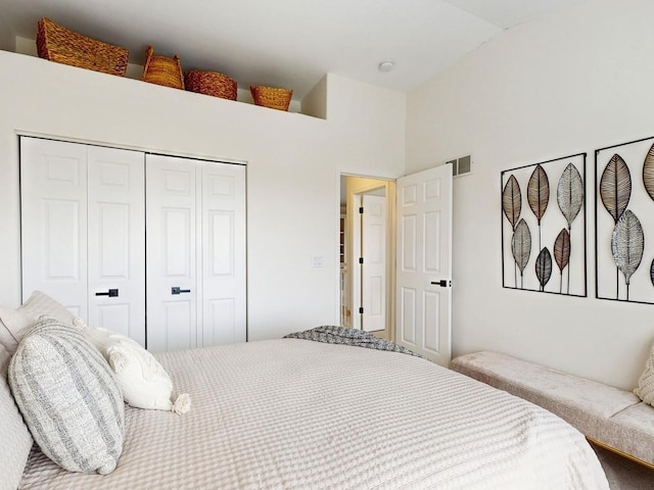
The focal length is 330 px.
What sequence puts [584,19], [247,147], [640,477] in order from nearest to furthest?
1. [640,477]
2. [584,19]
3. [247,147]

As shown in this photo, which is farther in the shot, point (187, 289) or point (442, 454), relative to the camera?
point (187, 289)

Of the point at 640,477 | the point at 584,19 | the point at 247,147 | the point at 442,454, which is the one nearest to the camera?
the point at 442,454

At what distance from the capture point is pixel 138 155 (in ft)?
8.55

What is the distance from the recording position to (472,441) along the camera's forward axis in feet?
3.23

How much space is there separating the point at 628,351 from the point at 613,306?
267 mm

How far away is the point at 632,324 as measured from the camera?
1951mm

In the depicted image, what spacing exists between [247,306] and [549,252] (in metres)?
2.45

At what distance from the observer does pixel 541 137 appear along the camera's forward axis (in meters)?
2.42

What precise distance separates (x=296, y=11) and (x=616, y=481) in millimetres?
3524

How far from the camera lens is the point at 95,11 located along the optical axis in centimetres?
234

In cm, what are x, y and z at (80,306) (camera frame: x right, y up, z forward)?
(-182, -46, 242)

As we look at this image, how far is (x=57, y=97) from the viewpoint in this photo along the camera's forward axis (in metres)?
2.31

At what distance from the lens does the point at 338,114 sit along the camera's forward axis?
11.0 feet

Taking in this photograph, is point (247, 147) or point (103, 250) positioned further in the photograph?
point (247, 147)

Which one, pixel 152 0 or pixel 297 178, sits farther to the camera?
pixel 297 178

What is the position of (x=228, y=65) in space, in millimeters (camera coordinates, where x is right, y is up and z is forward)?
(-923, 1679, 3078)

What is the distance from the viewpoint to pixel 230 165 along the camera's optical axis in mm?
2963

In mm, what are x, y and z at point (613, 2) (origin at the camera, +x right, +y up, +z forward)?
(1776, 1504, 2037)

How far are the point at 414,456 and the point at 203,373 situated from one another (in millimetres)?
998

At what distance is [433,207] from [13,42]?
12.3 ft

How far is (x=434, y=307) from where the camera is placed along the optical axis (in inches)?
124

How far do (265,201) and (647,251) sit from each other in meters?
2.71
